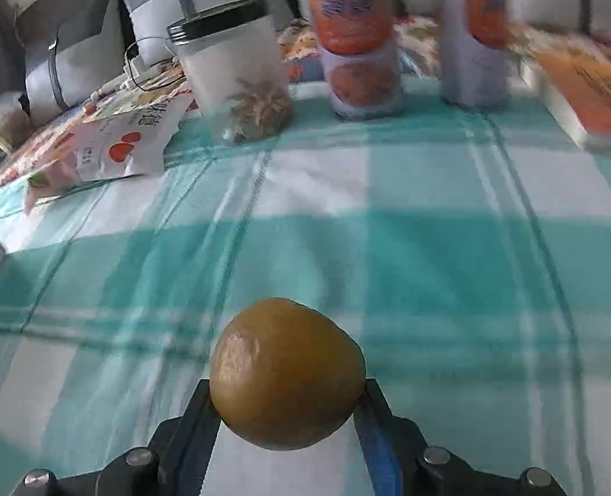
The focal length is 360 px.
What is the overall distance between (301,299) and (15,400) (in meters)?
0.197

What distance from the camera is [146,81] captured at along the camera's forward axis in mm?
877

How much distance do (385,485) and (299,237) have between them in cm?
14.1

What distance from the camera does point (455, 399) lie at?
0.117 m

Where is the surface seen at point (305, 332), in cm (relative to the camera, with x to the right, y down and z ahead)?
(0.0, 2.2, 9.3)

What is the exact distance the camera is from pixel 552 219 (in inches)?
6.43

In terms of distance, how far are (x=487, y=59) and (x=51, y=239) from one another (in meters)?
0.400

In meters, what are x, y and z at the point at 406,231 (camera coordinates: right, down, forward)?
(0.052, -0.009, 0.179)

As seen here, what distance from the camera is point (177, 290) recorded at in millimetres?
187

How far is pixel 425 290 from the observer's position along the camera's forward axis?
15.3 centimetres

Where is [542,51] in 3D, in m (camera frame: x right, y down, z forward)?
(0.226, -0.198, 0.248)

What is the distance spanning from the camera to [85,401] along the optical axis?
0.149 m

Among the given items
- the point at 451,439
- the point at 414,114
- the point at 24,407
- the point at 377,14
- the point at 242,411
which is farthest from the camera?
the point at 414,114

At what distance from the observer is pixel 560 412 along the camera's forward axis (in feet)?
0.330

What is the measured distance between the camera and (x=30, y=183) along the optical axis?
1.056 ft

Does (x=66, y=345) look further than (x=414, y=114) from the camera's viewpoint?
No

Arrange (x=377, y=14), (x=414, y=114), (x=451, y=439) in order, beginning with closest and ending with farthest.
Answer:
1. (x=451, y=439)
2. (x=377, y=14)
3. (x=414, y=114)

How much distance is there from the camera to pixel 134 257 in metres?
0.217

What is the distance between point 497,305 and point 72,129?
1.383ft

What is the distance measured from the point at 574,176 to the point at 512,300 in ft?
0.388

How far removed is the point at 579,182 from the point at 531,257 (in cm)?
8.6

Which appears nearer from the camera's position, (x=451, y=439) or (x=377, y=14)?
(x=451, y=439)

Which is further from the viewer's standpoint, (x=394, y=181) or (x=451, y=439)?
(x=394, y=181)
